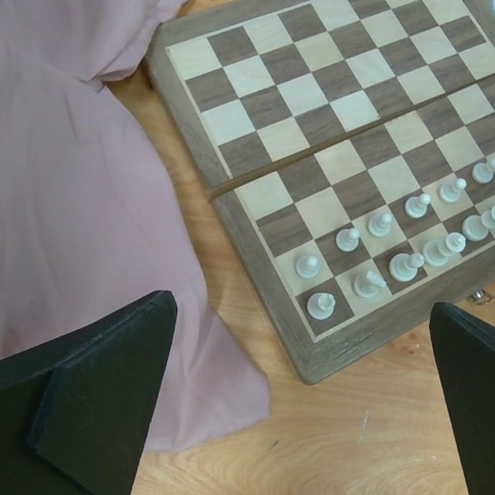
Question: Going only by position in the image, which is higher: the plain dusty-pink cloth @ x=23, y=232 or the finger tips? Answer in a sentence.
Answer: In the image, the plain dusty-pink cloth @ x=23, y=232 appears higher than the finger tips.

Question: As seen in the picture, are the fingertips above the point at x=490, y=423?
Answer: Yes.

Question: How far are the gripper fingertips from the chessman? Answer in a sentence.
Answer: The chessman is 170 mm away.

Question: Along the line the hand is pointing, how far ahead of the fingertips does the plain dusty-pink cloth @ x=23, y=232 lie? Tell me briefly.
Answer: About 80 mm along the axis.

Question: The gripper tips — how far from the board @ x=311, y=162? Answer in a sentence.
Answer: The fingertips are 195 mm from the board @ x=311, y=162.

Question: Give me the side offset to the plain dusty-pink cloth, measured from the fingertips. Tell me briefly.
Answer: 155 mm to the left, approximately.

